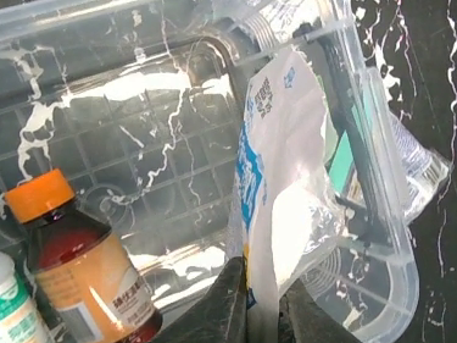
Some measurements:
Before grasping, the arm should get the orange cap at column 35, row 198 into the image centre. Should the camera yaw right or left?
left
Does the orange cap at column 35, row 198 lie within pixel columns width / 2 to width?
no
Would the orange-capped bottle at column 84, row 271 have a smaller row number than the orange cap at column 35, row 198 in an image array where row 0 is the top?
no
